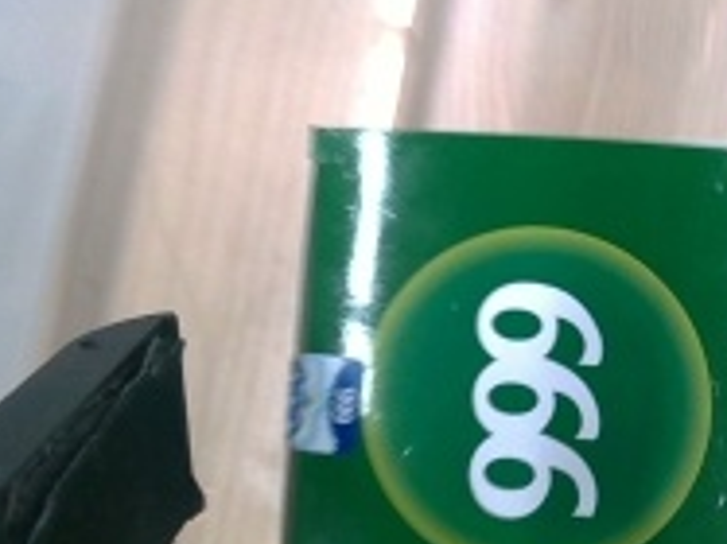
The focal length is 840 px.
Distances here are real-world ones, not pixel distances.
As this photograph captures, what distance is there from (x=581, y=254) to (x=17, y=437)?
0.09 meters

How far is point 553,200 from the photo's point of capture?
130 millimetres

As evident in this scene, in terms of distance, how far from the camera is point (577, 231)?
0.13 meters

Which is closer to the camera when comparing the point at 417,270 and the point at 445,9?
the point at 417,270

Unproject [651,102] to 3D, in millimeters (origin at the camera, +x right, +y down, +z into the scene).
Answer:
(73, -43, 210)

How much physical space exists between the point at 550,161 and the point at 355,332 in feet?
0.13

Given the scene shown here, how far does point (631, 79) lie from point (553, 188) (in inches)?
3.82

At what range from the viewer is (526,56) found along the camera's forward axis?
0.22 meters

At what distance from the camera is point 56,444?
71 millimetres

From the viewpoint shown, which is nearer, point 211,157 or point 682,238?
point 682,238

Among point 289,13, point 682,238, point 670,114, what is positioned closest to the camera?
point 682,238

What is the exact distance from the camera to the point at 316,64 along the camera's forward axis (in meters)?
0.23

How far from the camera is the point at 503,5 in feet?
0.72

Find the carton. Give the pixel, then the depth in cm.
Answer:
(534,429), 12.5 cm

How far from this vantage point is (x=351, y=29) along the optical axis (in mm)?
225

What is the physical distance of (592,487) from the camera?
0.12 m

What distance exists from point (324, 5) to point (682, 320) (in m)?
0.14

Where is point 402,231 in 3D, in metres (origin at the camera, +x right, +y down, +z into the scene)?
(0.006, -0.006, 0.133)
